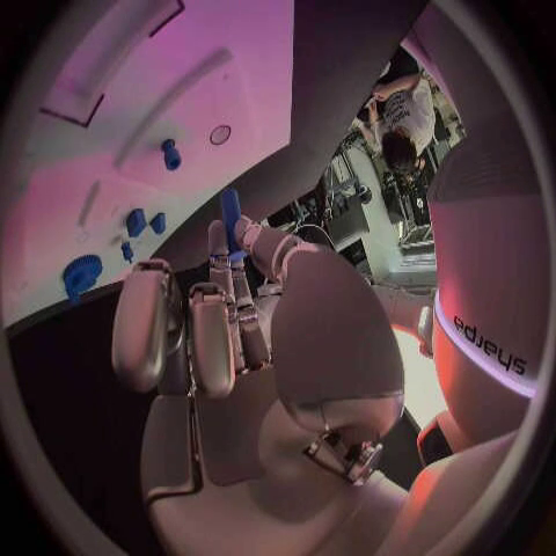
Tell me: the surface at 284,156 or the spot at 169,152, which is nearer the camera?

The spot at 169,152

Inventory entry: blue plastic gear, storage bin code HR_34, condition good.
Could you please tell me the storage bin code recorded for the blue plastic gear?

The storage bin code is HR_34.

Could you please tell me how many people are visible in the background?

One person

What's the distance from my viewpoint to the surface at 319,129? In centimetres, please.

21.1 cm

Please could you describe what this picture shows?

A fisheye view shows a grey robotic hand holding a blue piece beside a pink-lit white surface with other blue parts on it, with a person and equipment in the background.

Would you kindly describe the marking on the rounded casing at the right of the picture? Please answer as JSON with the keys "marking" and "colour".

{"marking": "upside-down lettering", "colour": "dark"}

